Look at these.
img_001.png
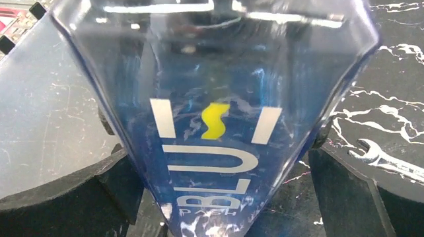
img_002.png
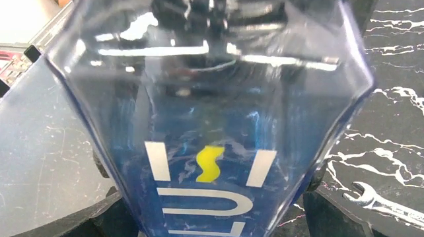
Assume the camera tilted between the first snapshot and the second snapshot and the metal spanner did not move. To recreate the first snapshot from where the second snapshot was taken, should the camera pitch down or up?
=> down
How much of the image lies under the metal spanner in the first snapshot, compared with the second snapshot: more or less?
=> more
